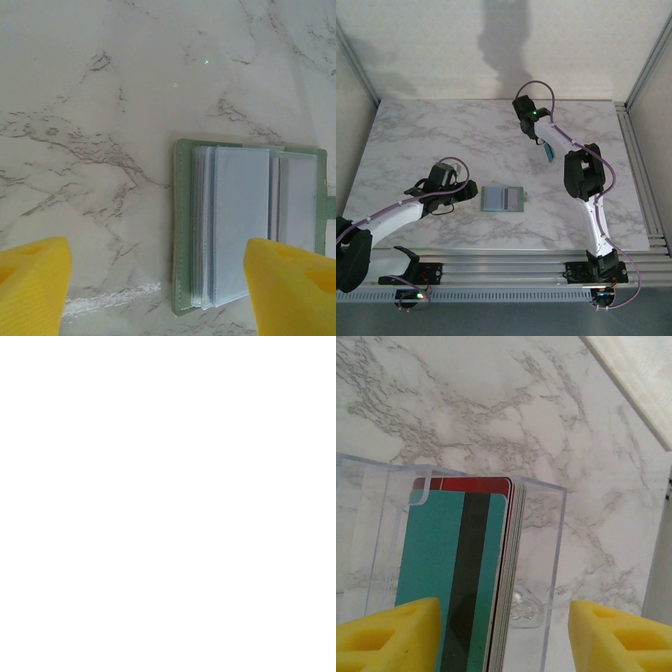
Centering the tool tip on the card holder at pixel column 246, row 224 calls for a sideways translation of 56 mm to the right.
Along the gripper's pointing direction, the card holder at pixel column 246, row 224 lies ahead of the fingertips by 66 mm.
